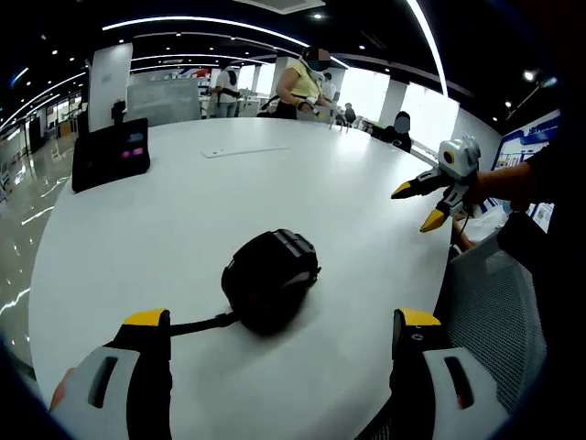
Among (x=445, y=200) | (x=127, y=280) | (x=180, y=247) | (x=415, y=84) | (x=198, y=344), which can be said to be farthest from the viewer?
(x=415, y=84)

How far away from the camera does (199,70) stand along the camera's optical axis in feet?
13.79

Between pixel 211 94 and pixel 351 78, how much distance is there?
4697mm

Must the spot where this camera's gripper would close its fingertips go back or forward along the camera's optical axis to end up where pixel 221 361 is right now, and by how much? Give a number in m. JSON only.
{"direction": "forward", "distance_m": 0.019}

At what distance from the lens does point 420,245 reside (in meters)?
0.34

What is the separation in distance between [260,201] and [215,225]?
0.10 m

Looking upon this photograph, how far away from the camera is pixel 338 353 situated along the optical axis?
16.1 cm

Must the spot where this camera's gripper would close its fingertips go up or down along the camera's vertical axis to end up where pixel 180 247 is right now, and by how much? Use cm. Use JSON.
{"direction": "up", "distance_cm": 2.7}

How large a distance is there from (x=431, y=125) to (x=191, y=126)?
17.893 ft

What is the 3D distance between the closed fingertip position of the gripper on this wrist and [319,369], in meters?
0.09

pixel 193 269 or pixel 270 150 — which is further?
pixel 270 150

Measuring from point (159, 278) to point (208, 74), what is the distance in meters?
6.87

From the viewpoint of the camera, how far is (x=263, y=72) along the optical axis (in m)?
5.12

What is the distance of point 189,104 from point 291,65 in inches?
36.38

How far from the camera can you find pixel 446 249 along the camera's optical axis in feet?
1.13

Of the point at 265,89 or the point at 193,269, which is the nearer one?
the point at 193,269

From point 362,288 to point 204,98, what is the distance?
377.2 centimetres

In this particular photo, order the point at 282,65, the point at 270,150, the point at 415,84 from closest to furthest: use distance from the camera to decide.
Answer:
the point at 270,150, the point at 415,84, the point at 282,65

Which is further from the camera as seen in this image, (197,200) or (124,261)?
(197,200)

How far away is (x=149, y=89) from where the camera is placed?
66.0 centimetres

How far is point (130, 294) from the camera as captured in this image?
153mm

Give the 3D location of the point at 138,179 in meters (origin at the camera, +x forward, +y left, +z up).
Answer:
(0.332, 0.334, 0.099)

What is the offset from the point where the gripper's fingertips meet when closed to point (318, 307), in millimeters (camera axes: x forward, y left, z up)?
(87, -31, -36)

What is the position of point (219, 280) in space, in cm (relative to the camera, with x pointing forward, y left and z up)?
(20.4, 7.8, -6.4)

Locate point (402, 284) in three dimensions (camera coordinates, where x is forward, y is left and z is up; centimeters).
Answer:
(24.6, -17.3, -9.2)

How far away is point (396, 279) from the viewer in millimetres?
253

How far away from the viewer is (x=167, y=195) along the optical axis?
1.000 ft
